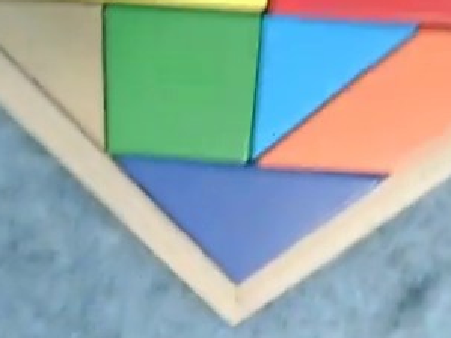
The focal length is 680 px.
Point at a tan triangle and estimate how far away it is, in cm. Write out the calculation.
Location: (46, 38)
Opposite edges: (27, 74), (97, 5)
Span in the image = √((97 - 27)² + (74 - 5)²) = 98 px
Physical span ≈ 2.4 cm
Depth = focal length × physical span / span in the image = 680 × 2.4 / 98 = 16.7 cm
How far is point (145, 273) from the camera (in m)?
0.20
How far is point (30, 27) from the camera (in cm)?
15.7
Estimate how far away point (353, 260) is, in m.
0.19
